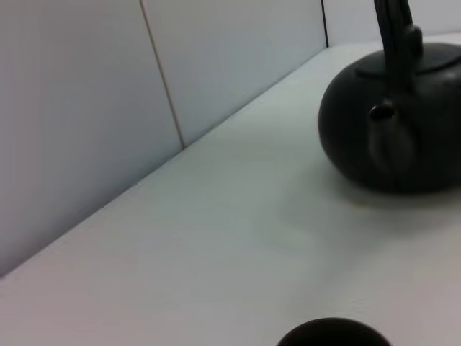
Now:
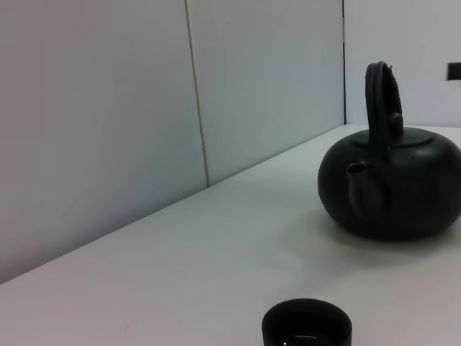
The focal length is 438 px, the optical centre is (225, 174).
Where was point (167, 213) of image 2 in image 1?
[139, 190]
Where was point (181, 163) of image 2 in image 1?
[146, 127]
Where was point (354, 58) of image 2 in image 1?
out of view
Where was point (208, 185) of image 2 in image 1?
[184, 146]
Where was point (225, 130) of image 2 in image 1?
[193, 76]
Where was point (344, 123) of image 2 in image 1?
[326, 46]
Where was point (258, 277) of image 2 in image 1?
[265, 268]
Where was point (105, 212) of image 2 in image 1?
[61, 203]
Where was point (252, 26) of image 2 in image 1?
out of view
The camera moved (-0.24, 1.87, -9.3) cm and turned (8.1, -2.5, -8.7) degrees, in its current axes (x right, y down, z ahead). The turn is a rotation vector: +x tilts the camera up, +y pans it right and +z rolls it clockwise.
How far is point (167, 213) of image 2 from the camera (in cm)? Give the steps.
Same point in image 1: (139, 190)
Lens distortion: small
Without the rotation = (139, 190) rotated by (-8.1, 2.5, 8.7) degrees = (152, 240)
Parallax in y = 240 - 213 = 27 px
Pixels from centre = 240 - 174 = 66 px
Depth = (focal length * move down - pixels from centre * move ahead) / parallax = (438 * 1.87 - 66 * (-9.3)) / 27 = (819.06 - (-613.8)) / 27 = 1432.86 / 27 = 53.1 cm
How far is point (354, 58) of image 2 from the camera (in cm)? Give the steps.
Same point in image 1: out of view, so can't triangulate
Depth by eye ≈ 81.8 cm
